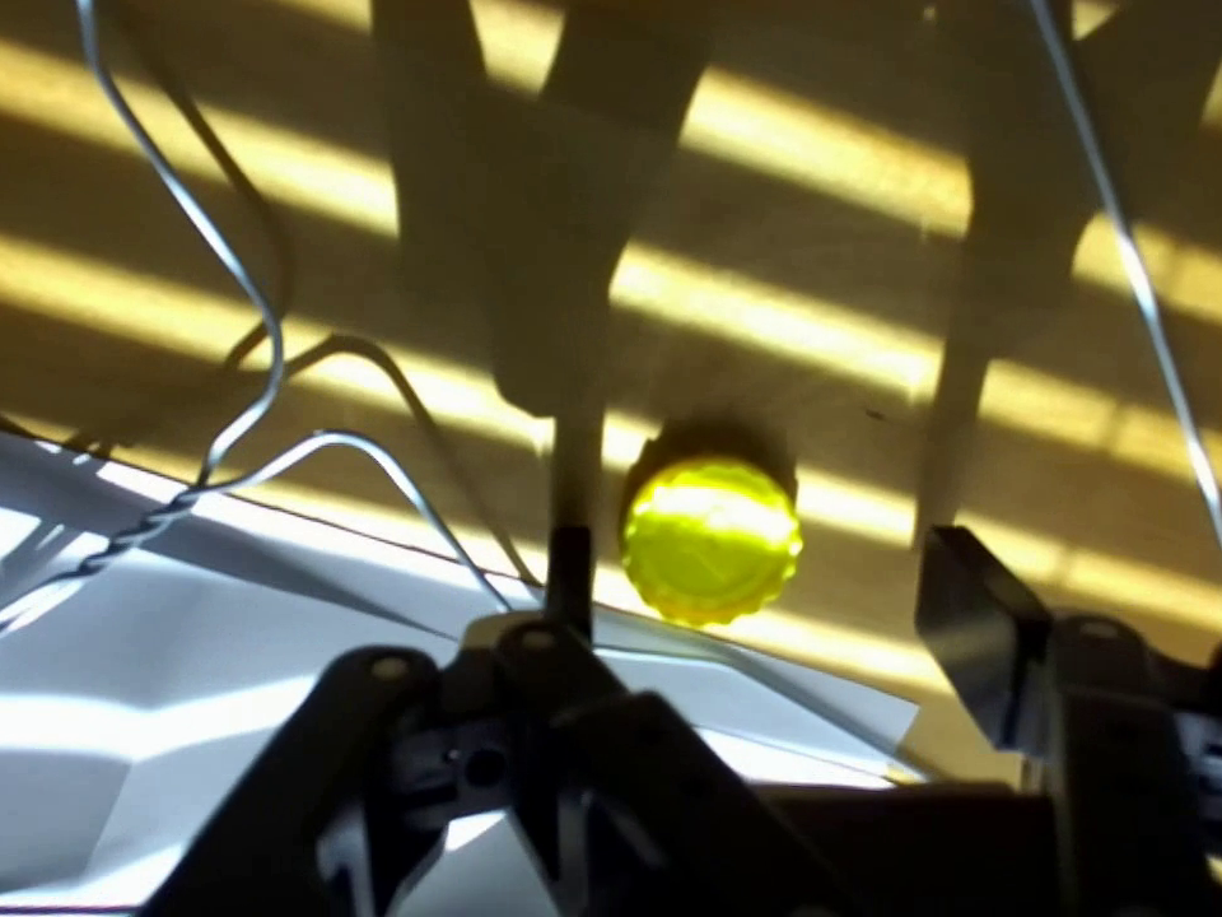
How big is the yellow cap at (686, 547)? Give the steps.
Physical span ~ 3.1 cm
Opposite edges: (624, 568), (794, 512)
Span in the image = sqrt((794 - 624)**2 + (568 - 512)**2) = 179 px
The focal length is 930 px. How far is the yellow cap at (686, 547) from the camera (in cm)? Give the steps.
Depth = focal length * physical span / span in the image = 930 * 3.1 / 179 = 16.1 cm
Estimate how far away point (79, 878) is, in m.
0.170
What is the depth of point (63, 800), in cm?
16.6
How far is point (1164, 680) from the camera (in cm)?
11.9
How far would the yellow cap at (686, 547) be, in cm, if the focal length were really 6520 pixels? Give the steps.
Depth = focal length * physical span / span in the image = 6520 * 3.1 / 179 = 112.9 cm
